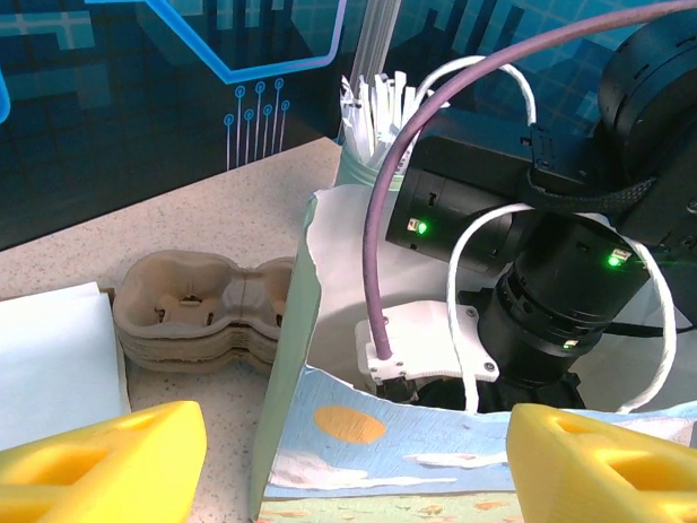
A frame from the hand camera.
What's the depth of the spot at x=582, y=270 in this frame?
7.9in

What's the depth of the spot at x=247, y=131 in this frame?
26.7in

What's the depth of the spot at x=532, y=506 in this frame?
3.2in

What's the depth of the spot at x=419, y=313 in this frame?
10.6in

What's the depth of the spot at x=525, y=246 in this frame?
8.8in

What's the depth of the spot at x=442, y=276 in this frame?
10.8in

